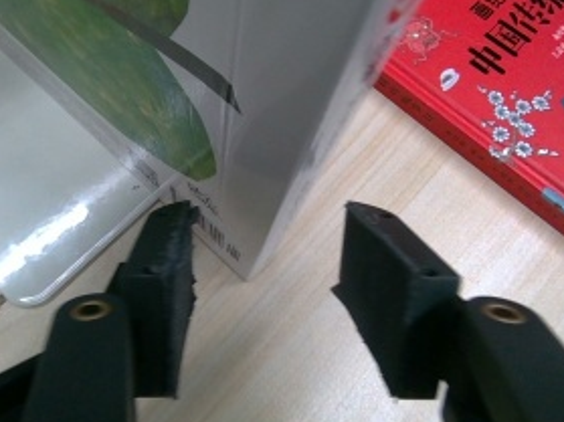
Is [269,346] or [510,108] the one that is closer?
[269,346]

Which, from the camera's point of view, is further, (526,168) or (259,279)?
(526,168)

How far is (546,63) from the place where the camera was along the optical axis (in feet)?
0.675

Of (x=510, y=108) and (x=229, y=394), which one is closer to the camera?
(x=229, y=394)

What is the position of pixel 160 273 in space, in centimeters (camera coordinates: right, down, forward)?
(-2.0, 1.1, 7.2)

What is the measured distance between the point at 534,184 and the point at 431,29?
80 millimetres

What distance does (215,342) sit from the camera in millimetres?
145

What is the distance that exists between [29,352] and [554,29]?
25.6 cm

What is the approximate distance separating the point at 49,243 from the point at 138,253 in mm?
86

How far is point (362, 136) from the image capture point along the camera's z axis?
187mm

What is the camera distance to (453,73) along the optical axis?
19.4 centimetres

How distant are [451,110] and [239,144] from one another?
12.4cm

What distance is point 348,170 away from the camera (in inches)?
7.06

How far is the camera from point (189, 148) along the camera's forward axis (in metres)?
0.113

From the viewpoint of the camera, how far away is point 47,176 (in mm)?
153

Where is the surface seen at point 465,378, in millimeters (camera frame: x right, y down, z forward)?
(28, 26, 71)

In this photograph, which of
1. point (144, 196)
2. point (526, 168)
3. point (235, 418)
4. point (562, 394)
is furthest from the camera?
point (526, 168)

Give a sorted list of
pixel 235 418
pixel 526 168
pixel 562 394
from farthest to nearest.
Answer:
1. pixel 526 168
2. pixel 235 418
3. pixel 562 394

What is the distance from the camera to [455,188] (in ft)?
0.607

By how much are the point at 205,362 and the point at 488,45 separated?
0.589ft

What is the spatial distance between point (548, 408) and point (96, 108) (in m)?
0.138

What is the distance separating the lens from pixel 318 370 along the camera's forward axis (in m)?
0.148

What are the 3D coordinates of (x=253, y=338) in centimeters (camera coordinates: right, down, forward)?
(-1.0, 4.3, 14.8)
